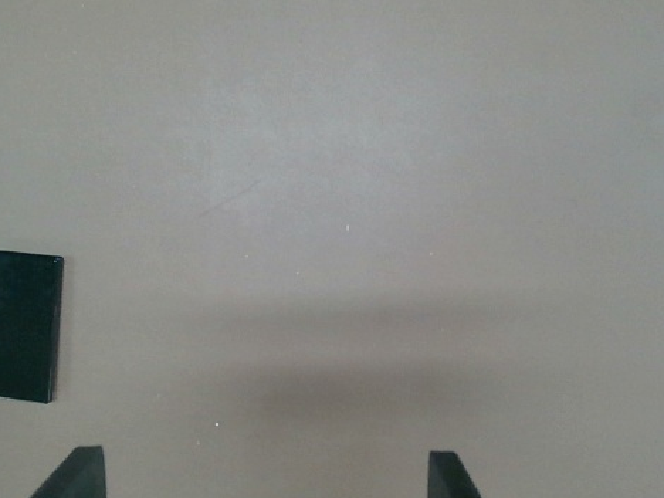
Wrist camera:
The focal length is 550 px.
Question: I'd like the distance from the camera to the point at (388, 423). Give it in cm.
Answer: 58.1 centimetres.

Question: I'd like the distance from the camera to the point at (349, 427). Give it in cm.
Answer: 58.1 centimetres.

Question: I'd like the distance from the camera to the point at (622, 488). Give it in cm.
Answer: 59.0 centimetres.

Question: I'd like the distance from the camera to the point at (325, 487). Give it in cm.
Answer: 58.5 centimetres.

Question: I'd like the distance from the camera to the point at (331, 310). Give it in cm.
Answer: 57.2 centimetres.

